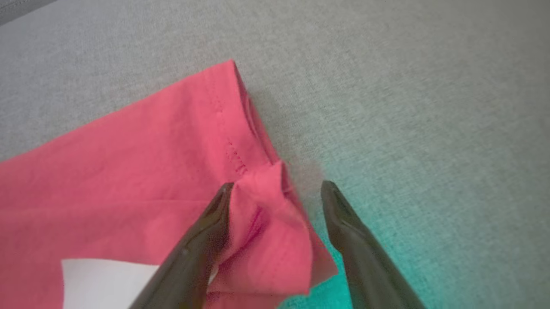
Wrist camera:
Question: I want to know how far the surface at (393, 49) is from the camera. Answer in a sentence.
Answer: The estimated depth of the surface at (393, 49) from the camera is 13.7 centimeters.

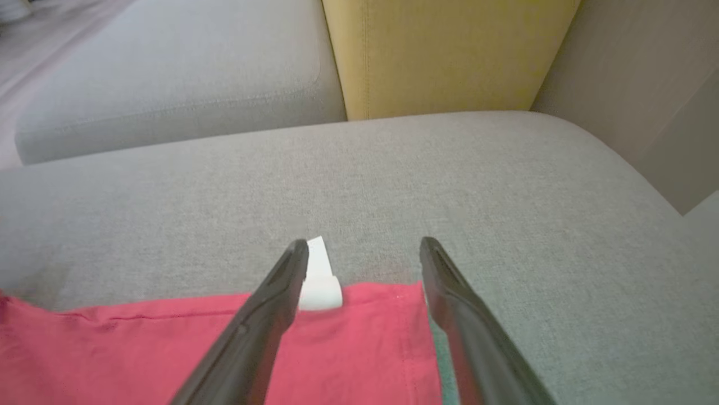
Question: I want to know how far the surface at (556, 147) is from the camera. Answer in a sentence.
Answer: The estimated depth of the surface at (556, 147) from the camera is 29.1 centimeters.

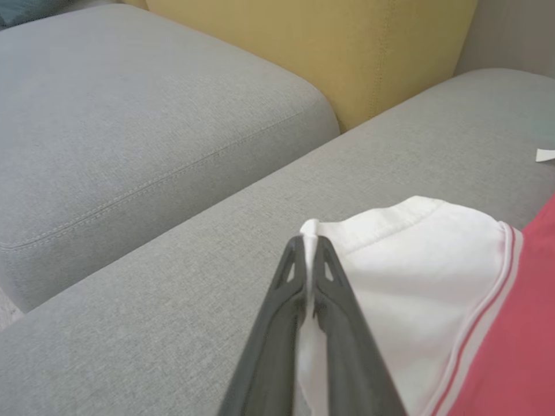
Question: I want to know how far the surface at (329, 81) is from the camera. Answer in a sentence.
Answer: The estimated depth of the surface at (329, 81) from the camera is 55.3 centimeters.

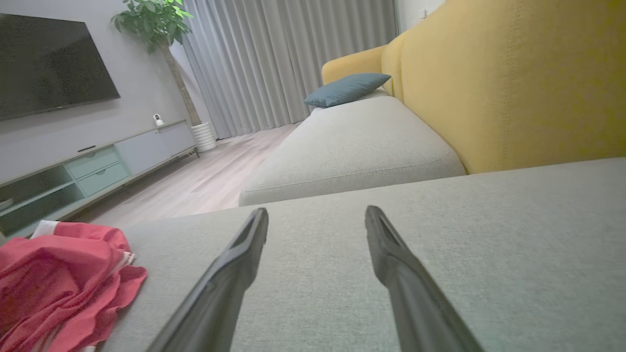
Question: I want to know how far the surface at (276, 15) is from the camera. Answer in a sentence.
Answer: The estimated depth of the surface at (276, 15) from the camera is 315.6 centimeters.

